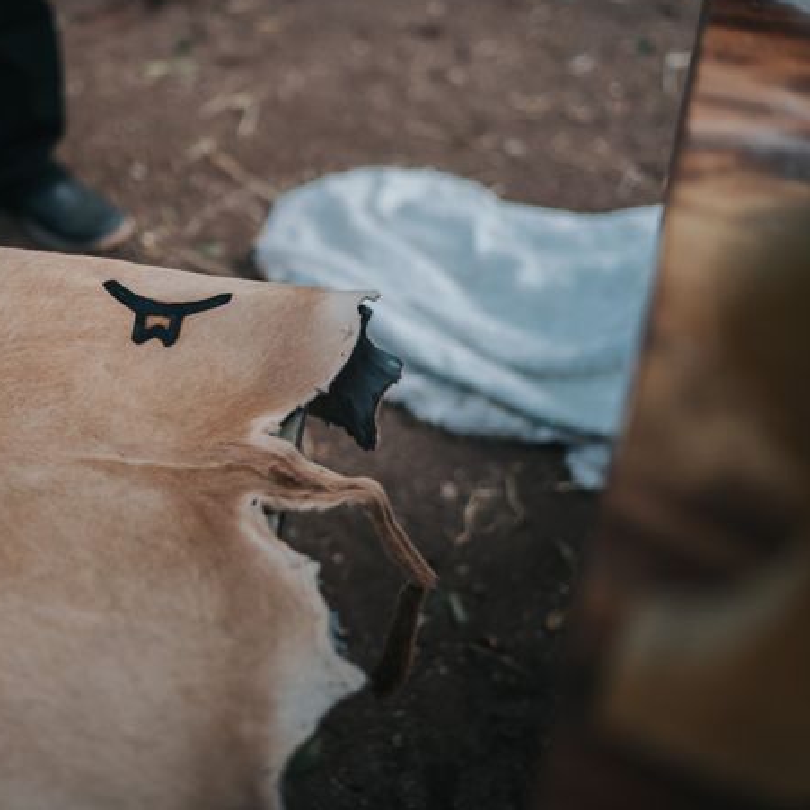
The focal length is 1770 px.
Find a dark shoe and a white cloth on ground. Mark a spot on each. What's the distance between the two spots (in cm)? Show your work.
Dark shoe: pixel (69, 216), depth ≈ 281.5 cm
White cloth on ground: pixel (482, 300), depth ≈ 267.7 cm
Difference across the image ≈ 65.4 cm
Depth difference = 281.5 - 267.7 = 13.8 cm
Total distance = √(difference across the image² + depth difference²) = √(65.4² + 13.8²) = 66.8 cm
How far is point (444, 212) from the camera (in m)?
2.801
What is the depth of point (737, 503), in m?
1.428
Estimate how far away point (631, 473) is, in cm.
144.6
